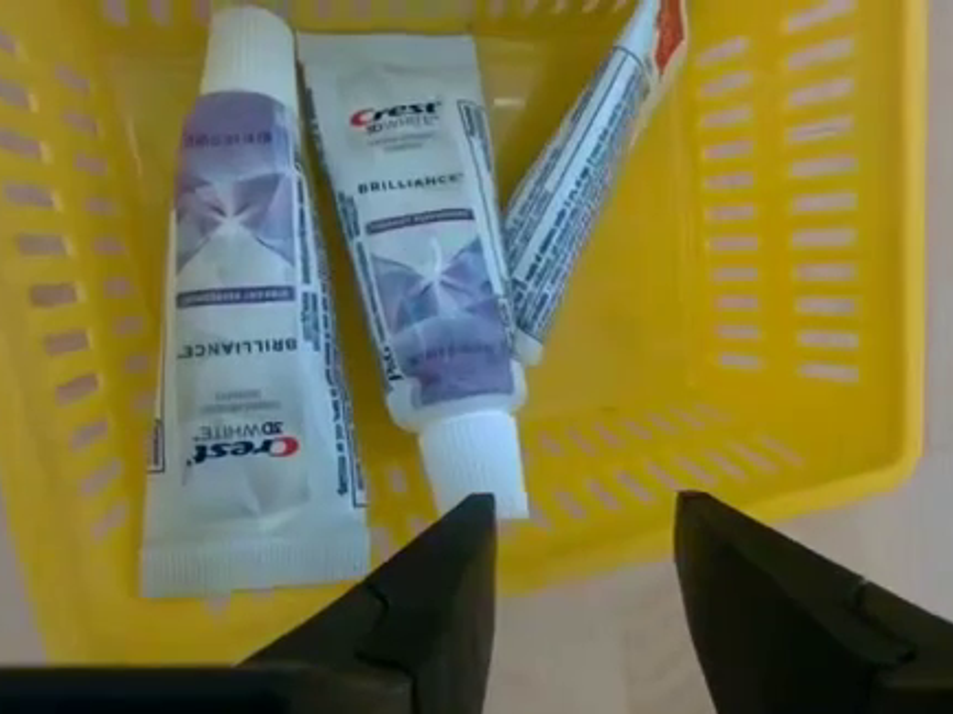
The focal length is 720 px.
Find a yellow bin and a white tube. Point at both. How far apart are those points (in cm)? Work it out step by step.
Yellow bin: pixel (727, 376), depth ~ 17.2 cm
White tube: pixel (255, 486), depth ~ 11.5 cm
Gap in the image plane ~ 9.5 cm
Depth gap = 17.2 - 11.5 = 5.7 cm
Total distance = sqrt(gap in the image plane**2 + depth gap**2) = sqrt(9.5**2 + 5.7**2) = 11.1 cm
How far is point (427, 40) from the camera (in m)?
0.14
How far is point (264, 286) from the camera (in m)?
0.12
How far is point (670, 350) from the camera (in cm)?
18.2
